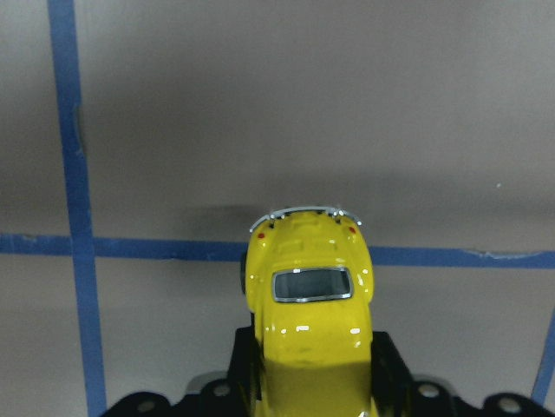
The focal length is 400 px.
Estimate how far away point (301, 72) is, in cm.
17.1
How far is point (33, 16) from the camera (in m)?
0.160
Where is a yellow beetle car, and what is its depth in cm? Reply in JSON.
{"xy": [309, 278], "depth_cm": 13.5}
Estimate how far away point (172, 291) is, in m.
0.199
